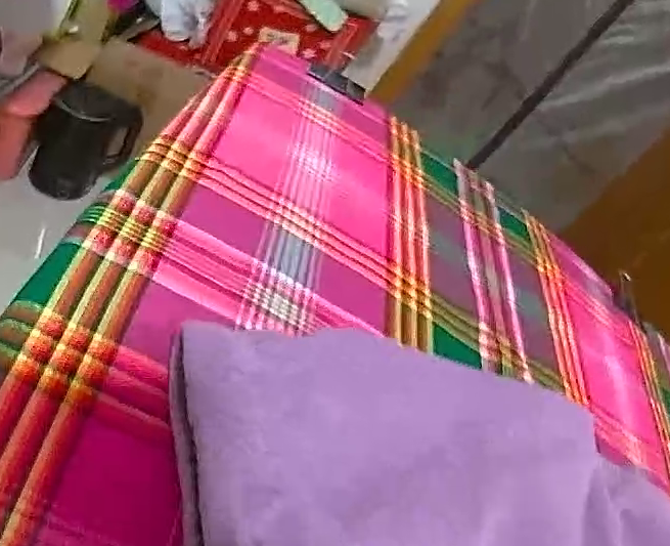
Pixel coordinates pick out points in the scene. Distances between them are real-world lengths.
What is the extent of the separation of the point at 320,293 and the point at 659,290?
1.445 meters

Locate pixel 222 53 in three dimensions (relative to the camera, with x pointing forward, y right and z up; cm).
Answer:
(122.2, -21.0, 45.4)

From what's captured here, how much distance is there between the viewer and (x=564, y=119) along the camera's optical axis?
5.979ft

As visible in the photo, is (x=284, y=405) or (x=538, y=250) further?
(x=538, y=250)

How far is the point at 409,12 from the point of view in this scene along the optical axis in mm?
1387

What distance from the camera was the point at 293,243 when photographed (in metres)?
0.321

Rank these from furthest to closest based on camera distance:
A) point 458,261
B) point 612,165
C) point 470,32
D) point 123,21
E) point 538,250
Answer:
point 612,165 > point 470,32 > point 123,21 > point 538,250 > point 458,261

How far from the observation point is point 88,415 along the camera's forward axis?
0.196m

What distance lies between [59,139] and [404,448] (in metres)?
1.129

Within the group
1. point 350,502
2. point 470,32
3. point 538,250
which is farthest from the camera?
point 470,32

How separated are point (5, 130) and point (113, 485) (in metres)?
1.115

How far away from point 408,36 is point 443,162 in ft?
3.387

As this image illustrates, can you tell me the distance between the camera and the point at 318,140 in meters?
0.418

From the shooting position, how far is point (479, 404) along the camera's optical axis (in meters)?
0.264

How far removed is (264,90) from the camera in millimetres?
429

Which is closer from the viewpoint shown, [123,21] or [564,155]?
[123,21]

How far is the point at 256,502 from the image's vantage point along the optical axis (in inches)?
7.04

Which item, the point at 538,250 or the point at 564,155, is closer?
the point at 538,250

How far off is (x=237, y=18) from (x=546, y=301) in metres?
0.950

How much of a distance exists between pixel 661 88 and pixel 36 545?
6.587 feet

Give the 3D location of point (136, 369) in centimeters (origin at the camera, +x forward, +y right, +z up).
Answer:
(21.9, -7.2, -3.4)

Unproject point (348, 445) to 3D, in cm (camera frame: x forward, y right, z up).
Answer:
(22.0, 0.5, -6.1)

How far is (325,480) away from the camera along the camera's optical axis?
204 mm
